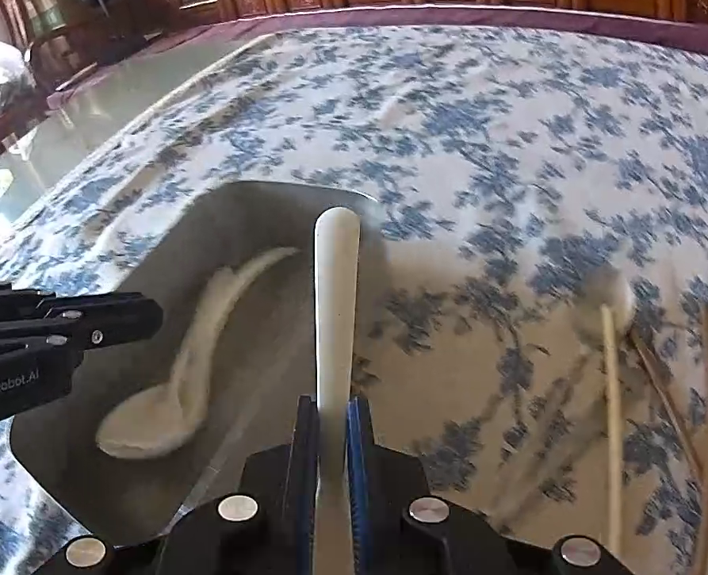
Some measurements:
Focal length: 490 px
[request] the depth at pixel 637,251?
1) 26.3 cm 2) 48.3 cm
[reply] 1)
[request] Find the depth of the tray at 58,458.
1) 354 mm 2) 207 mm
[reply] 2)
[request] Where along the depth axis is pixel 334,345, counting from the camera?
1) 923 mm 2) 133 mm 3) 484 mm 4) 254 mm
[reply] 2)
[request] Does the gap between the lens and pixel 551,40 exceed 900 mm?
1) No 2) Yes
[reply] 1)
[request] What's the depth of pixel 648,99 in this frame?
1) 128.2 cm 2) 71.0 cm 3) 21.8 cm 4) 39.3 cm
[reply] 4)
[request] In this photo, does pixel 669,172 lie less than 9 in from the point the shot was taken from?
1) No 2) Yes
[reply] 1)
